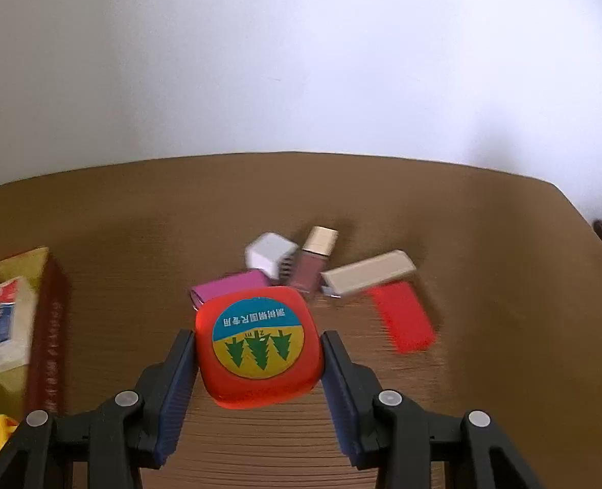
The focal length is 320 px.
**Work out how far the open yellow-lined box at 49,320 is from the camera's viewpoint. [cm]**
22.1

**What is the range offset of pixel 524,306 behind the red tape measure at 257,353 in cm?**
19.6

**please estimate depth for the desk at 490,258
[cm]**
35.3

